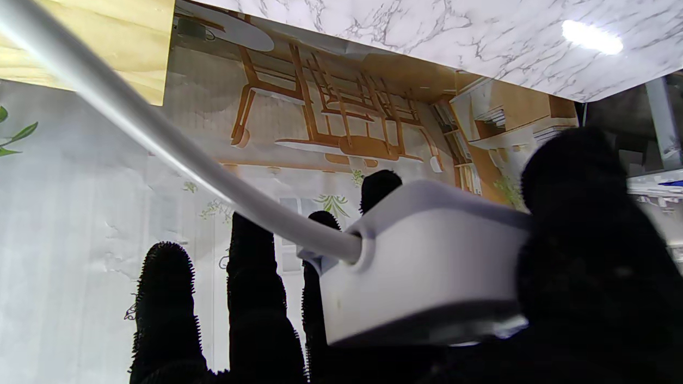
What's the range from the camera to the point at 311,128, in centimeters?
68.3
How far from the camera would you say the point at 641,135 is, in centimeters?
208.5
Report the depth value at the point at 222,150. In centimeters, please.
56.6
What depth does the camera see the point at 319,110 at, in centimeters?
71.7
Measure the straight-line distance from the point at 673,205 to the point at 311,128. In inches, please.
124.4
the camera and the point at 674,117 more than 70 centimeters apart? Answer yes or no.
Yes
